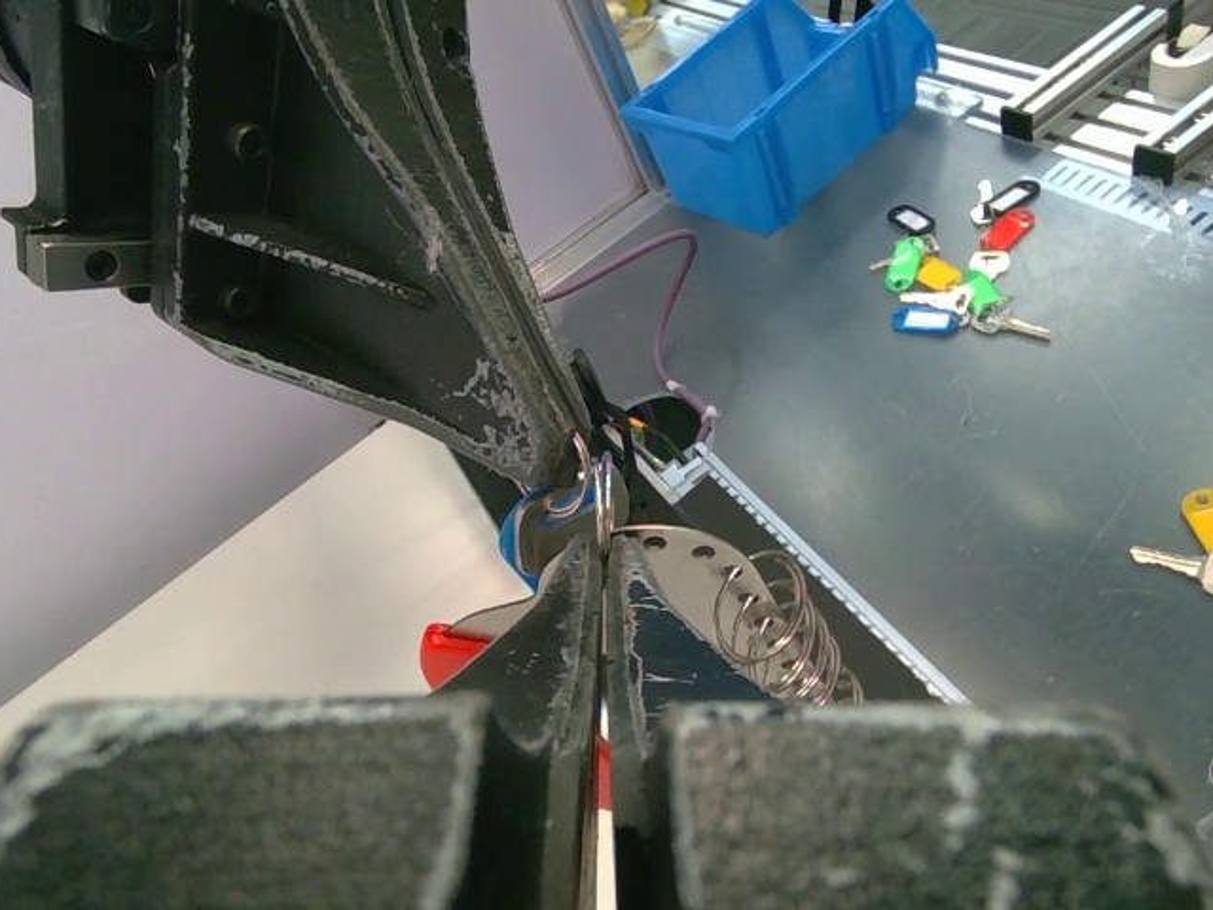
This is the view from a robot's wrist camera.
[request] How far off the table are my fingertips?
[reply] The drop is 33.1 centimeters.
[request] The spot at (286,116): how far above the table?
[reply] Its height is 40.3 centimeters.
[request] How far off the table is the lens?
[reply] It's 44.6 centimeters up.
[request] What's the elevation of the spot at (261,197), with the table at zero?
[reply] It's 39.3 centimeters up.
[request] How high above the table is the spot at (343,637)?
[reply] It's 0.0 centimeters up.
